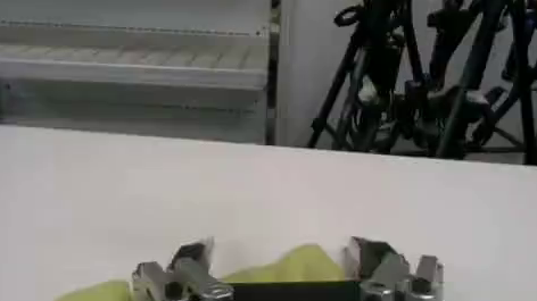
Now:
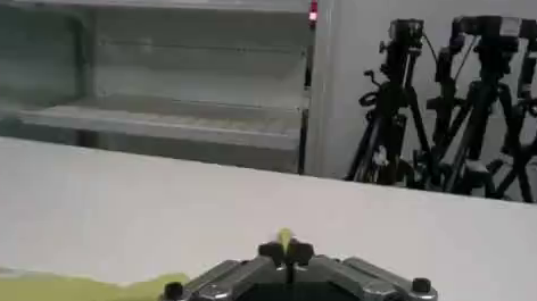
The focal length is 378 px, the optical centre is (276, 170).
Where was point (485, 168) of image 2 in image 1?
[484, 99]
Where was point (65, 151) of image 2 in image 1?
out of view
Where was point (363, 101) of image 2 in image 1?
[340, 20]
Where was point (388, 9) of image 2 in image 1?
out of view
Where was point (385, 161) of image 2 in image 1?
[374, 98]
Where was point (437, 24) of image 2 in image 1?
out of view
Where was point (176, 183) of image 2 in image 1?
[70, 185]
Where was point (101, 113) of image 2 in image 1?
out of view
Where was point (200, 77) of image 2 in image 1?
out of view
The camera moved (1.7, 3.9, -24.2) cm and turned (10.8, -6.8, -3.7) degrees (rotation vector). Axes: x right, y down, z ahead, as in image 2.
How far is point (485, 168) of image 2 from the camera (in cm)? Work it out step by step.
Same point in image 1: (484, 99)
Lens distortion: small
Corrected for the turn = (484, 99) rotated by (-10.8, 6.8, 3.7) degrees = (545, 184)
Shift in x = 545 - 485 = 60 px
Pixels from centre = 545 - 276 = 269 px
Depth = (focal length · move right - pixels from centre · move ahead) / shift = (378 · 1.7 - 269 · (-24.2)) / 60 = (642.6 - (-6509.8)) / 60 = 7152.4 / 60 = 119.2 cm
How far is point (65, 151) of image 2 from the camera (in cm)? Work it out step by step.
Same point in image 1: out of view, so can't triangulate
Depth ≈ 65.3 cm
